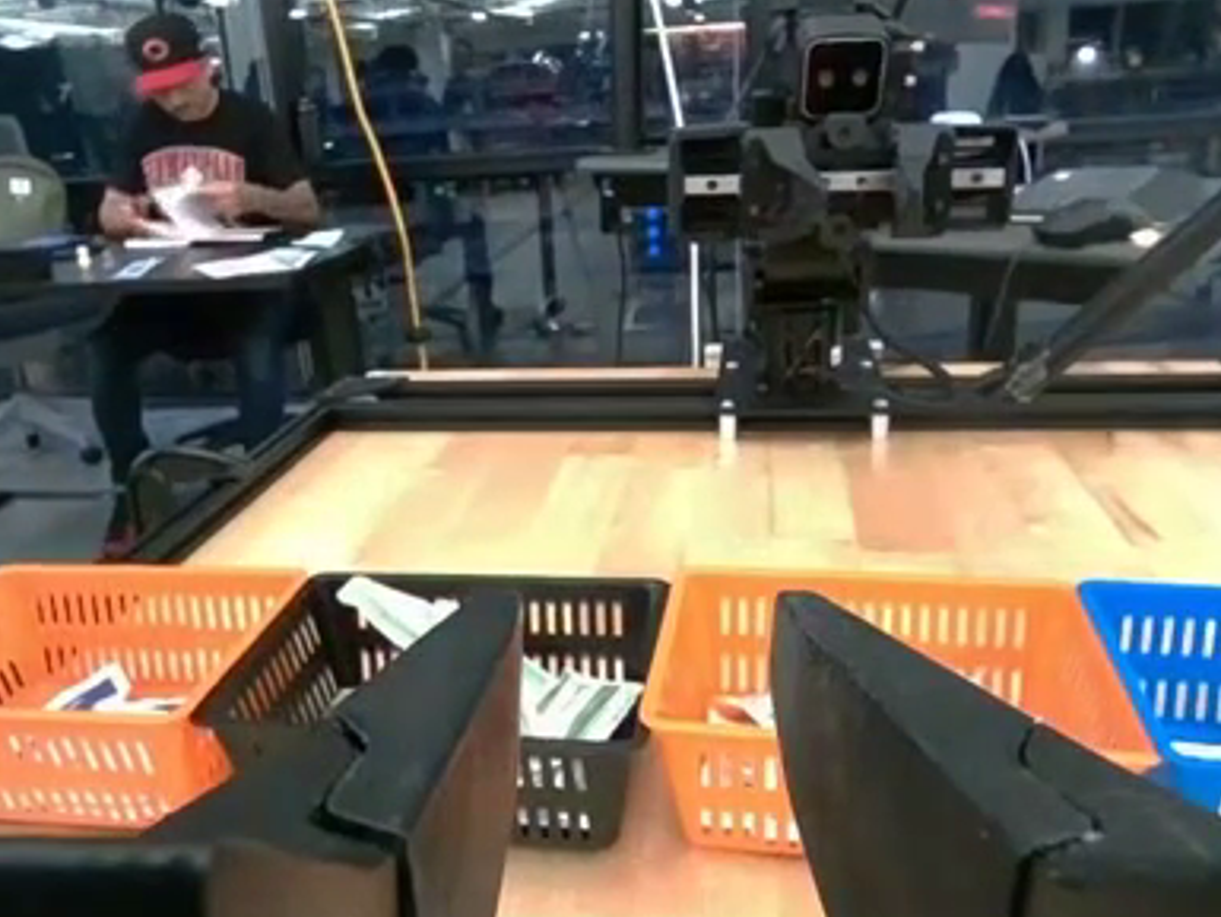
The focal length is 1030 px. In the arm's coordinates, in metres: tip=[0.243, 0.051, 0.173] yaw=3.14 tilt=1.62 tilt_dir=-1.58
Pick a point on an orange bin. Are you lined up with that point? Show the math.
Orange bin: pixel (1003, 633)
Where the gripper would land, going straight down: below the picture
Error right in the picture ≈ 0.151 m
Error up in the picture ≈ 0.250 m
Picture right, in the arm's axes = (cos(yaw), sin(yaw)) = (cos(3.14), sin(3.14)) = (-1.000, 0.002)
Picture up, in the arm's axes = (-sin(yaw), cos(yaw)) = (-0.002, -1.000)
Move = error right * picture right + error up * picture up = 0.151 * (-1.000, 0.002) + 0.250 * (-0.002, -1.000) = (-0.151, -0.250) m
Target = tip + move = (0.243, 0.051) + (-0.151, -0.250) = (0.092, -0.199) m
Length of the move = sqrt((-0.151)^2 + (-0.250)^2) = 0.292 m
Lined up (within 0.02 m)? 0.292 >= 0.02, so no
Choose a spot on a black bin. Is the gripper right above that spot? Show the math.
Black bin: pixel (318, 652)
Where the gripper would land, going straight down: below the picture
Error right in the picture ≈ -0.115 m
Error up in the picture ≈ 0.278 m
Picture right, in the arm's axes = (cos(yaw), sin(yaw)) = (cos(3.14), sin(3.14)) = (-1.000, 0.002)
Picture up, in the arm's axes = (-sin(yaw), cos(yaw)) = (-0.002, -1.000)
Move = error right * picture right + error up * picture up = -0.115 * (-1.000, 0.002) + 0.278 * (-0.002, -1.000) = (0.114, -0.278) m
Target = tip + move = (0.243, 0.051) + (0.114, -0.278) = (0.357, -0.227) m
Length of the move = sqrt(0.114^2 + (-0.278)^2) = 0.300 m
Lined up (within 0.02 m)? 0.300 >= 0.02, so no
